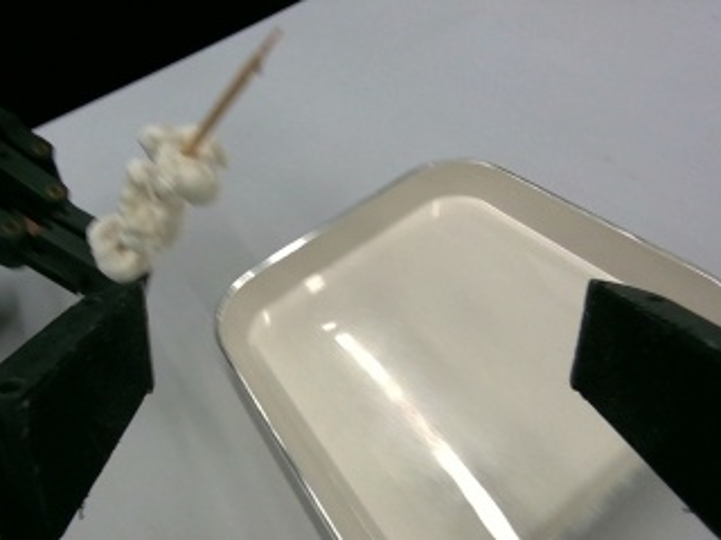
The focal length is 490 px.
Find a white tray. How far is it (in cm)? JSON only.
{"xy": [399, 327], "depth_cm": 20.1}
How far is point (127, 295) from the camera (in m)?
0.086
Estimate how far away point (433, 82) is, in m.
0.332
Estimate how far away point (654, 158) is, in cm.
23.2
